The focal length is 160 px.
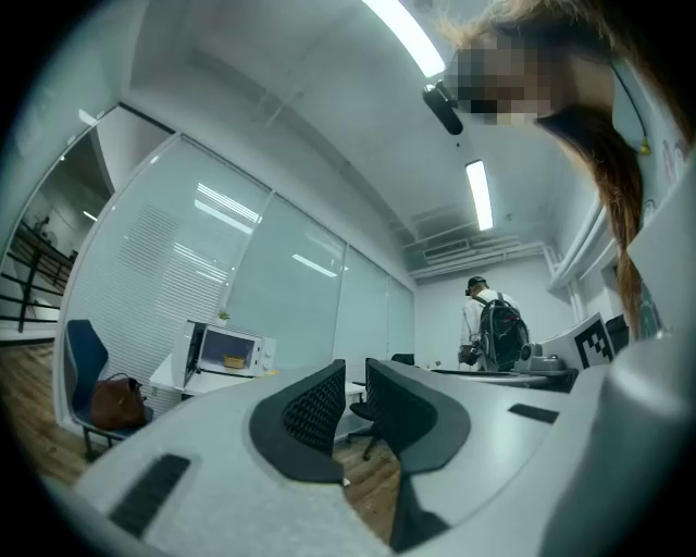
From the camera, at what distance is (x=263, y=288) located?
1.222 metres

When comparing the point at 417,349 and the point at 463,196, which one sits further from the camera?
the point at 417,349

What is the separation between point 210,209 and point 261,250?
0.530 metres

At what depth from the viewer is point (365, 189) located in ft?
8.494

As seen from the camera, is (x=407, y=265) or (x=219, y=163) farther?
(x=407, y=265)

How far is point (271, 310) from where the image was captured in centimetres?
123.3

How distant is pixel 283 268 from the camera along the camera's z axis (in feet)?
4.560

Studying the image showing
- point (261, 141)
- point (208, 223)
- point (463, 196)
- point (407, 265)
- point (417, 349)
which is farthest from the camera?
point (407, 265)

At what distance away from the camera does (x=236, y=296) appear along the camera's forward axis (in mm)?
1051

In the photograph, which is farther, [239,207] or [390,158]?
[390,158]

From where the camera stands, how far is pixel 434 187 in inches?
86.77

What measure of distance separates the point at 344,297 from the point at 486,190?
212.0 cm

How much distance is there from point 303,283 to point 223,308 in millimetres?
730

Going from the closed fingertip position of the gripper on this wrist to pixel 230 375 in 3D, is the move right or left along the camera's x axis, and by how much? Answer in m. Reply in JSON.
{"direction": "left", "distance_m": 0.658}

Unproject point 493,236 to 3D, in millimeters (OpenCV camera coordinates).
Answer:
(2670, -808, 2509)

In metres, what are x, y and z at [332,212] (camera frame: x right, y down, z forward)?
(-0.256, -0.848, 2.001)

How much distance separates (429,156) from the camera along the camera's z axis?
1.780m

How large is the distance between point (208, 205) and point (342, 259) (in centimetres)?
146.7

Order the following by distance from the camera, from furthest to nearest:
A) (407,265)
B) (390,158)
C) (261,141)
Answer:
(407,265)
(390,158)
(261,141)

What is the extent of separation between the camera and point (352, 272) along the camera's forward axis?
6.867 feet

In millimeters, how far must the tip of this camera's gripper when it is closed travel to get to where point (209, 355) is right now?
1003

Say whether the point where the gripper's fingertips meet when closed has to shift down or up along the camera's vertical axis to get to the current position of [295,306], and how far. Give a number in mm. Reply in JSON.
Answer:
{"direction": "down", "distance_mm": 189}

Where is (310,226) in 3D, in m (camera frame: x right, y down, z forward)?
(-0.457, -0.572, 1.719)

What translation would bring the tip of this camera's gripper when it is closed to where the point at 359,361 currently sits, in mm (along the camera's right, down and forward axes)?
(76, 936, 1732)

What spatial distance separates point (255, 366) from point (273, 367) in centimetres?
39.5

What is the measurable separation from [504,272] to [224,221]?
4.358 meters

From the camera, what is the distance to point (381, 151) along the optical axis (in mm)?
1840
